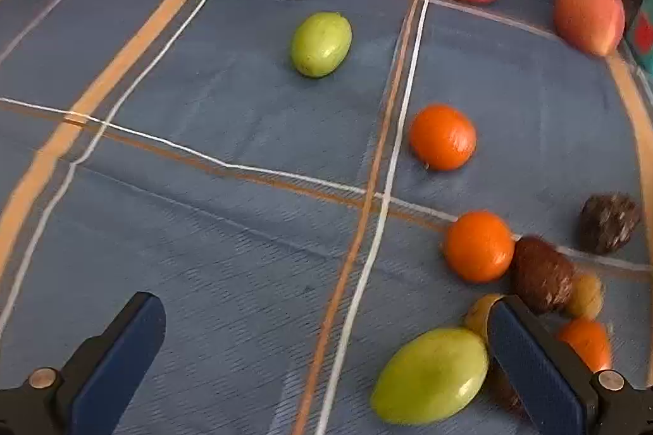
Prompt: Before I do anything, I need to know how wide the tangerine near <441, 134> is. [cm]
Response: Something like 3.8 cm.

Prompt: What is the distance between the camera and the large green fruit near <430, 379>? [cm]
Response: 13.5 cm, roughly.

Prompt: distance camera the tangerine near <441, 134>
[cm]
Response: That's 20.6 cm.

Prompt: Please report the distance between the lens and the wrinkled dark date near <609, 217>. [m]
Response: The camera is 0.175 m from the wrinkled dark date near <609, 217>.

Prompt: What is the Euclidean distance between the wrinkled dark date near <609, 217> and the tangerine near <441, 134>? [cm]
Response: roughly 11.2 cm

